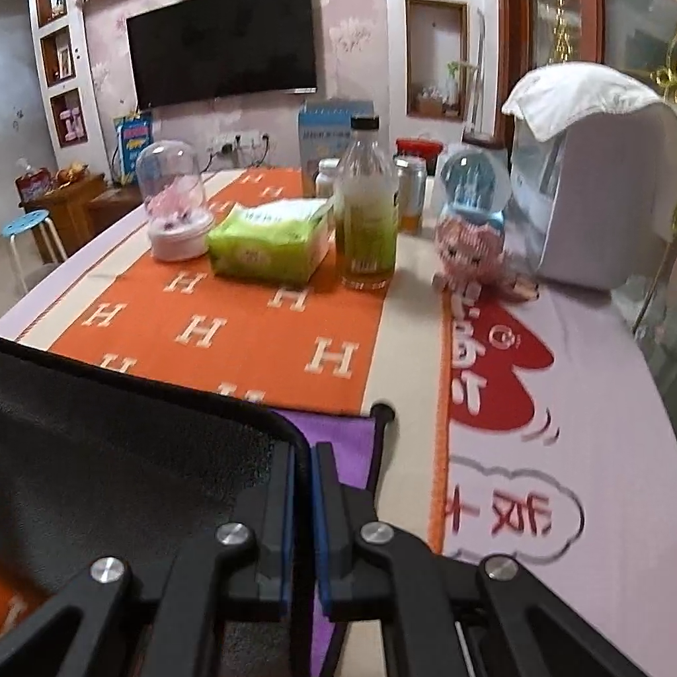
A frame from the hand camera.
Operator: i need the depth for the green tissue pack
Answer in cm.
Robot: 46.4cm.
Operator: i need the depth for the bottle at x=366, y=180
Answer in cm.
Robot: 39.7cm.
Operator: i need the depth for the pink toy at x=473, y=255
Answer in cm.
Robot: 42.7cm.
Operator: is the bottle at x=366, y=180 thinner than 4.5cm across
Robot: No.
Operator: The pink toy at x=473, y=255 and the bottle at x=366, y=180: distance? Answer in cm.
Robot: 14.9cm.
